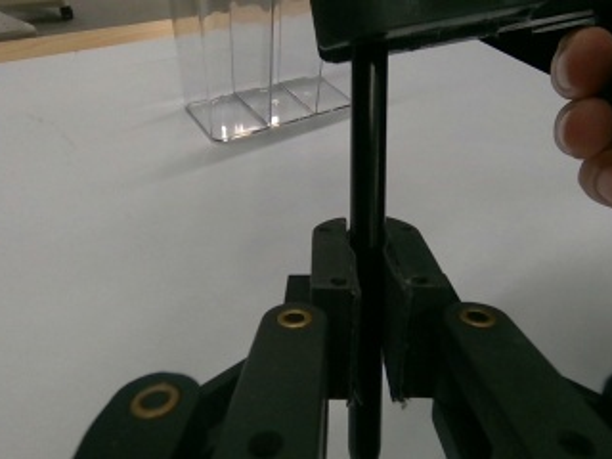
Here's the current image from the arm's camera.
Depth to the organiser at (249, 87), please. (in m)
Around 0.274 m.
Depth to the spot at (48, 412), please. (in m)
Around 0.163 m.
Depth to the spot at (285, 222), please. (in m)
Around 0.244 m.
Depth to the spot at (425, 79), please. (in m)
Around 0.390 m.
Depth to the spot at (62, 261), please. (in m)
Around 0.213 m.
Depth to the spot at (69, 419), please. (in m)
Around 0.162 m.
